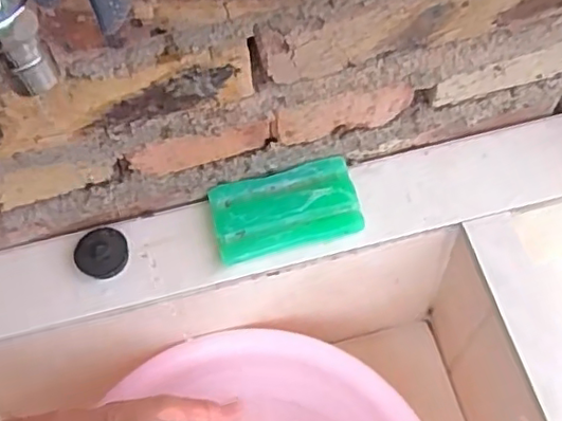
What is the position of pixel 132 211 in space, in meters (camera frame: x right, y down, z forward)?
(-0.110, 0.000, 0.484)

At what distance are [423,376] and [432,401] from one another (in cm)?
2.5

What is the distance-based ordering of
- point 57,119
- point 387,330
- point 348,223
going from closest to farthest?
point 57,119 < point 348,223 < point 387,330

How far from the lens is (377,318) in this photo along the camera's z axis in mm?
592

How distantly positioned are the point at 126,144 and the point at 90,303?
0.12 m

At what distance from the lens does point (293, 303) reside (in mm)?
521

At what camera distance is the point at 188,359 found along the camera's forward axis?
20.31 inches

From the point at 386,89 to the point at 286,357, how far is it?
227 mm

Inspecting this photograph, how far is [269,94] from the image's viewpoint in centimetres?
40.0

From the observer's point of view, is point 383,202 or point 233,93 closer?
point 233,93

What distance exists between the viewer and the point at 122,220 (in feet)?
1.59

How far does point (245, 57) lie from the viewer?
1.205 feet

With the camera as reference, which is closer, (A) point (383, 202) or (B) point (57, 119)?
(B) point (57, 119)

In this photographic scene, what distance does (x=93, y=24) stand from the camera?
0.32 metres

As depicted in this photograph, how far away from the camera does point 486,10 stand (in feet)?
1.26

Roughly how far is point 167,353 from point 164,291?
3.22 inches

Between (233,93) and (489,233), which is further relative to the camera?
(489,233)

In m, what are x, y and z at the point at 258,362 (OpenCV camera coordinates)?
(-0.018, 0.122, 0.521)

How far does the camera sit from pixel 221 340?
51.7 centimetres

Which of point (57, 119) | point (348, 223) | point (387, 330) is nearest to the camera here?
point (57, 119)

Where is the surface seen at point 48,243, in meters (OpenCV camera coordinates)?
(-0.172, 0.025, 0.482)

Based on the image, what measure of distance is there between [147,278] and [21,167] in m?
0.11

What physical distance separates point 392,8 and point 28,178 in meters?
0.25
